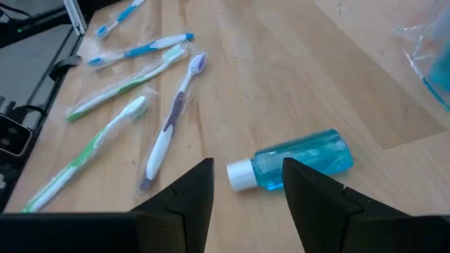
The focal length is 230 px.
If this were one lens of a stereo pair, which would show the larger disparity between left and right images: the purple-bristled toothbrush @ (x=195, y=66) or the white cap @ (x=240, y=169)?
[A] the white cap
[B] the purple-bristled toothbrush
[A] the white cap
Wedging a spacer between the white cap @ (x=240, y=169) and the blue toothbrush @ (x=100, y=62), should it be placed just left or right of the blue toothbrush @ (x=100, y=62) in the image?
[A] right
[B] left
[A] right
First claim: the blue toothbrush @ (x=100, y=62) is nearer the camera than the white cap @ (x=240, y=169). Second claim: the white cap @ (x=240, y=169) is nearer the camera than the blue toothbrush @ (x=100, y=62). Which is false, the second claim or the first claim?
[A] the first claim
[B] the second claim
[A] the first claim
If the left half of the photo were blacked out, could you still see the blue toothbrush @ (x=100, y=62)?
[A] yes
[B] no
[B] no
